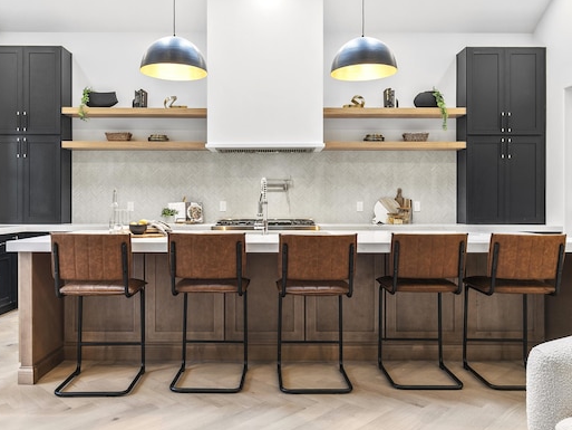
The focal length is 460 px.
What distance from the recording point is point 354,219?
5827mm

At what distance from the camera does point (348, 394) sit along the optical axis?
9.13 ft

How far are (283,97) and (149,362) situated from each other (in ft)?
10.1

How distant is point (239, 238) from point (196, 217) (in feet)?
10.0

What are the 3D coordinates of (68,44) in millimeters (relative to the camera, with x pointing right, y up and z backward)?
(-2727, 2139, -5667)

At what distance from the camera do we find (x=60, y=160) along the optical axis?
5.32 metres

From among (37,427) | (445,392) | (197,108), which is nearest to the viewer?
(37,427)

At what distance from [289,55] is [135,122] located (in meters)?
2.11

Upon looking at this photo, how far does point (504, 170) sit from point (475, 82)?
3.54ft

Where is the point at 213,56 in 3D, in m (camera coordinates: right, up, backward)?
(-0.80, 1.74, -5.02)

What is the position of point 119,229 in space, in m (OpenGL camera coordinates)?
(-1.25, -0.11, -3.42)

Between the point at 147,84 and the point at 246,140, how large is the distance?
5.50ft

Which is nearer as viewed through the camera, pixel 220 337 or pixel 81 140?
pixel 220 337

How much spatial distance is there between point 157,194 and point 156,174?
253 mm

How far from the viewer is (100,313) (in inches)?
126

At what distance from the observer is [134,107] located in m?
5.38

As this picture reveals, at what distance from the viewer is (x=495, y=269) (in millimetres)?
2806

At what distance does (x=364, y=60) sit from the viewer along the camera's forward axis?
10.6 ft

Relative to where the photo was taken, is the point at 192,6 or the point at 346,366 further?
the point at 192,6

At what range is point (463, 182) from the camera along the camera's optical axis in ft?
18.4

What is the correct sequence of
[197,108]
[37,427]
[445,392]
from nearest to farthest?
1. [37,427]
2. [445,392]
3. [197,108]

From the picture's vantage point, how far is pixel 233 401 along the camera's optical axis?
268 cm

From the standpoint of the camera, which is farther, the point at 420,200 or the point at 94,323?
the point at 420,200
